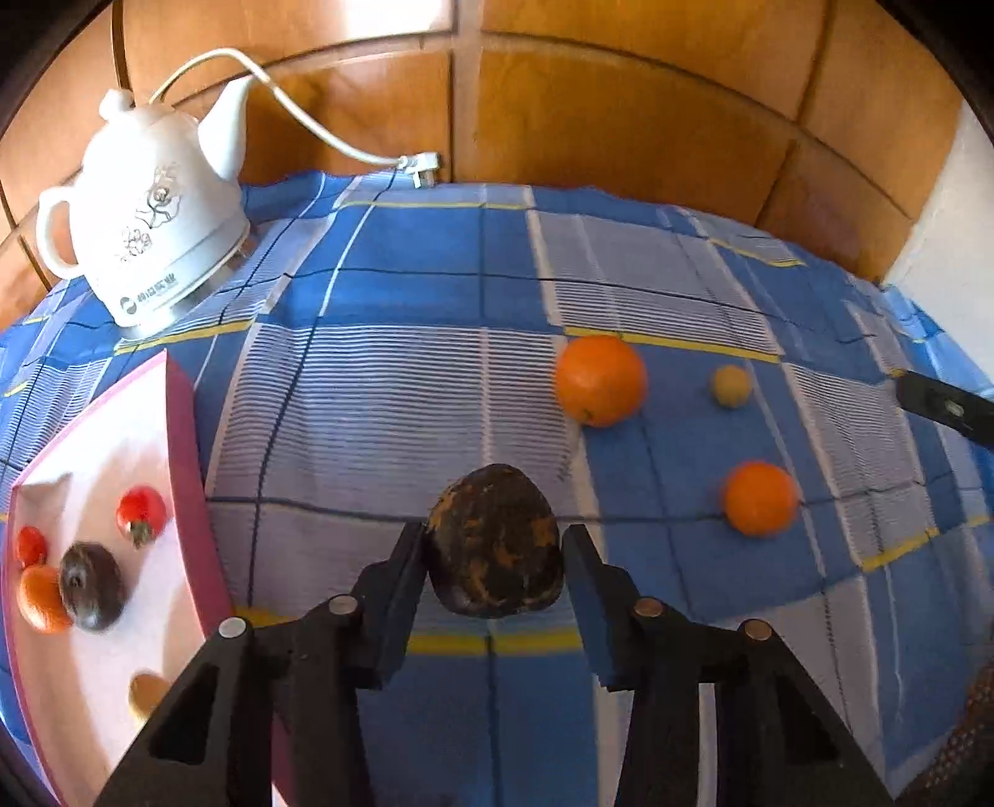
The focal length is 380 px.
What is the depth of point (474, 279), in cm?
22.2
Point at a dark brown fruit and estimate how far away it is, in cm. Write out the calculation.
Pixel: (495, 559)
Endpoints: (427, 553), (557, 529)
Size in pixels = sqrt((557 - 427)^2 + (553 - 529)^2) = 132 px
Actual size ≈ 3.9 cm
Depth = focal length * actual size / size in pixels = 380 * 3.9 / 132 = 11.2 cm
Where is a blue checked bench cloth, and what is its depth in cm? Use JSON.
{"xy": [378, 357], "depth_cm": 18.2}
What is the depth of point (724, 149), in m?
0.277
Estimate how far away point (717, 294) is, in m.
0.245
